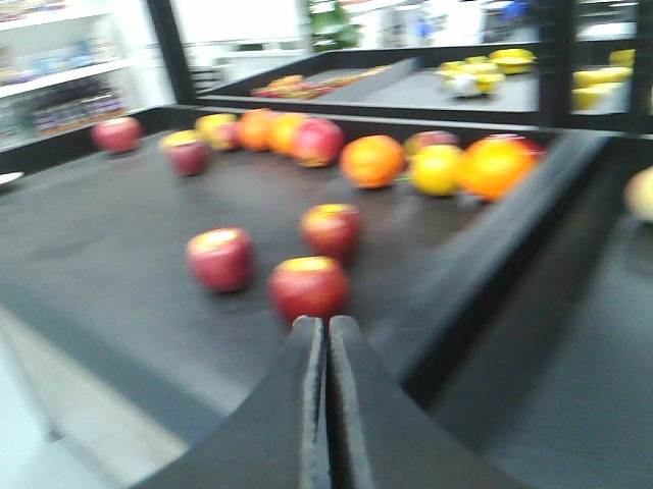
Which way the orange at pixel [372, 160] moves to reach the neighbour apple at pixel [218, 254], left or right in the image: left.
Toward the bright apple at pixel [309, 285], the neighbour apple at pixel [218, 254] needs a camera-frame move of 11.3 cm right, 2.8 cm down and 10.1 cm back.
The orange at pixel [372, 160] is the target; the vertical direction the neighbour apple at pixel [218, 254] needs to travel in the image is up.
the depth move for the bright apple at pixel [309, 285] to reach the orange at pixel [372, 160], relative to the camera, is farther
